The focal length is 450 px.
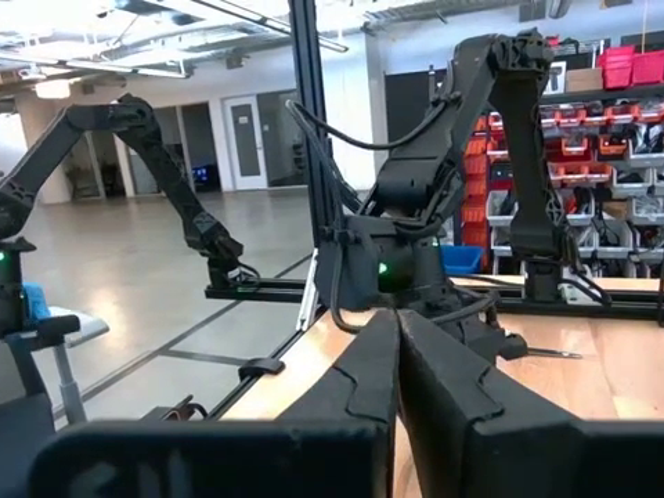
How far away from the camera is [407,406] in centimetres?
8.9

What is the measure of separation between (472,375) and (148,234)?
5.607m

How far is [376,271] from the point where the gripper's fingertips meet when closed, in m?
0.234

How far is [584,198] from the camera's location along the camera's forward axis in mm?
2041

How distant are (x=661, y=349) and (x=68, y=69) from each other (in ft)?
18.798

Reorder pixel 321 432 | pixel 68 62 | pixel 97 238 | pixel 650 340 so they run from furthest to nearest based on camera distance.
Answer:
pixel 97 238 → pixel 68 62 → pixel 650 340 → pixel 321 432

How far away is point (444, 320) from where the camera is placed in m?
0.359

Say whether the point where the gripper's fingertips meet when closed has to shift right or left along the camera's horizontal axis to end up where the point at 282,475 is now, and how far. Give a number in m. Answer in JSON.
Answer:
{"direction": "left", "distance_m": 0.019}

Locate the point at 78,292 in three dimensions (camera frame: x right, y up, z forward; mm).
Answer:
(-2150, -370, 3834)

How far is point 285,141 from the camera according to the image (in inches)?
210.86

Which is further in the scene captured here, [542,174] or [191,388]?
[191,388]

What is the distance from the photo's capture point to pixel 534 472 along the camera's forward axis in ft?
0.132

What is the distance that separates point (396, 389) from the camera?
0.069 m

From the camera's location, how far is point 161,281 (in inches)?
153.90

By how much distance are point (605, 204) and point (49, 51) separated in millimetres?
5144

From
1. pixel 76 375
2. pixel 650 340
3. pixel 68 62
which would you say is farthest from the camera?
pixel 68 62

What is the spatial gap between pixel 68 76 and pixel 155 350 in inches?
152.03

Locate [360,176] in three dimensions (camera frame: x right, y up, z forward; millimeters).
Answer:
(345, 869, 5340)

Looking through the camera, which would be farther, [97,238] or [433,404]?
[97,238]

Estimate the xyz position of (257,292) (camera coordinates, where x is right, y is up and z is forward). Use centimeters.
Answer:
(-14.6, -8.7, 89.2)

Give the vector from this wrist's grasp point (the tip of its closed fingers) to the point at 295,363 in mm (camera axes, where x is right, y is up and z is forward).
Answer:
(-66, -141, 519)

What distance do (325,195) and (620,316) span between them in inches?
19.54

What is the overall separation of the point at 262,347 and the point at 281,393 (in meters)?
2.025

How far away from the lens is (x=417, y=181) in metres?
0.394

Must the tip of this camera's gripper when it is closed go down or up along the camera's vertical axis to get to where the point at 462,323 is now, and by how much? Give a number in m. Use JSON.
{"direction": "down", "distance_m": 0.043}

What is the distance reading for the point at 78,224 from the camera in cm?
544.7
